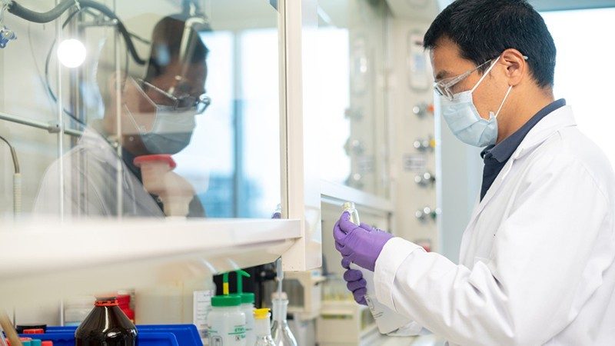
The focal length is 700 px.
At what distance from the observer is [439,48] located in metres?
1.57

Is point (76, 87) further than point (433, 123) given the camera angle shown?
No

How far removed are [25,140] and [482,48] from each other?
3.13 feet

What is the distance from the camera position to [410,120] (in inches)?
129

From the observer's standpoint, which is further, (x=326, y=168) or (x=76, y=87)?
(x=326, y=168)

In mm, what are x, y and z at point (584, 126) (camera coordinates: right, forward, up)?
(1395, 3510, 234)

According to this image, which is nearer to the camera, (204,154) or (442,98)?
(204,154)

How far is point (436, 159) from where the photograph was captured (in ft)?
10.5

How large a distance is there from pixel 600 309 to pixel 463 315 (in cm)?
29

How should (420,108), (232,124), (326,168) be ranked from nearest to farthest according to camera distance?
(232,124)
(326,168)
(420,108)

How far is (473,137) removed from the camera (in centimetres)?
162

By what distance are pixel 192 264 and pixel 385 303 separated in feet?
2.53

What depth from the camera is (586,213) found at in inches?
49.2

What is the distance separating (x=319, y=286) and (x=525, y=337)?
151 cm

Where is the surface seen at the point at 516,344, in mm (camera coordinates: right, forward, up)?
(367, 1225, -302)

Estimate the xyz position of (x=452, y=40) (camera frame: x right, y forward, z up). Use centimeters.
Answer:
(32, 154, 29)

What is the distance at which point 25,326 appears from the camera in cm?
127

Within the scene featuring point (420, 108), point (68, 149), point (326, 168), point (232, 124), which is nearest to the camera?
point (68, 149)

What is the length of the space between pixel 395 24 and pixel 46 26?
7.36 ft

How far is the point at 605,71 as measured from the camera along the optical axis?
353cm

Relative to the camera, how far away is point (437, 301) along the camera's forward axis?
1260 mm

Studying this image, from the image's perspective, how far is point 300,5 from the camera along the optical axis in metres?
1.21

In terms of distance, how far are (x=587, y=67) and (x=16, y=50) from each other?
299cm
